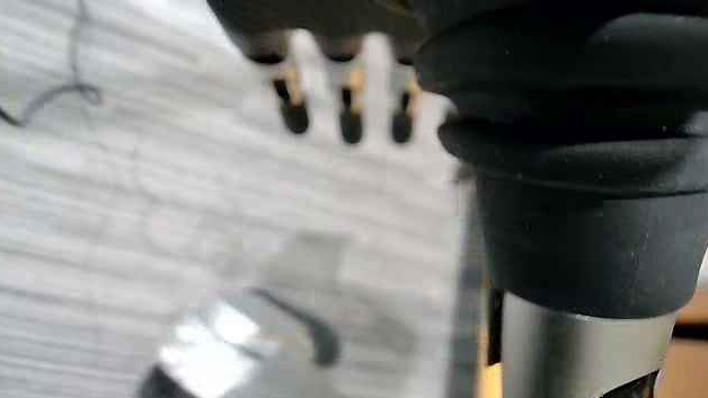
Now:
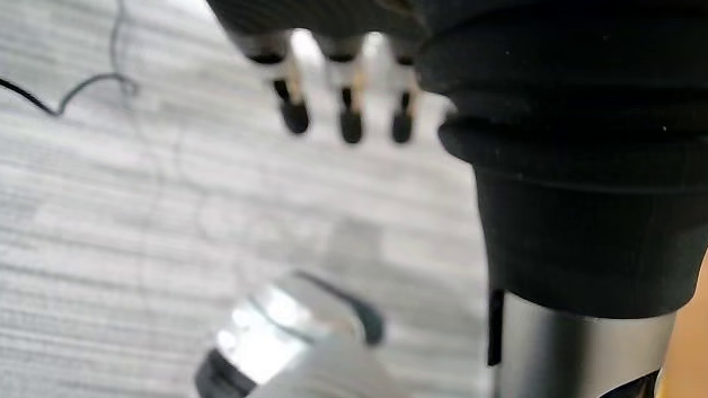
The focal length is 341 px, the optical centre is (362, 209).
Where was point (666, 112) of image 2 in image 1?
on the gripper
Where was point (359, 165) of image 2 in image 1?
[322, 178]
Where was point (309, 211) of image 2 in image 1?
[267, 224]
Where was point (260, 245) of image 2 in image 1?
[215, 258]
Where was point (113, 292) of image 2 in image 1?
[49, 305]
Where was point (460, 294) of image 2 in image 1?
[414, 311]
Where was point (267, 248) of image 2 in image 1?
[222, 262]
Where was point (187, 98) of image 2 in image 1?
[144, 103]
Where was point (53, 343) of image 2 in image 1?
out of view
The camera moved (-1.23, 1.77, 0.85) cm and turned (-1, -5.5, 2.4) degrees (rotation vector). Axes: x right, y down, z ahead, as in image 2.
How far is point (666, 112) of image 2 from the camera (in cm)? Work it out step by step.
Same point in image 1: it moves with the camera, so can't triangulate
Estimated depth ≈ 5.1 cm
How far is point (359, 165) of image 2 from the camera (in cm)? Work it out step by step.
Same point in image 1: (322, 178)
Lens distortion: small
Without the rotation = (322, 178) rotated by (1, 5.5, -2.4) degrees = (353, 173)
Parallax in y = 173 − 165 = 8 px, too small to triangulate
Estimated depth ≈ 61.2 cm
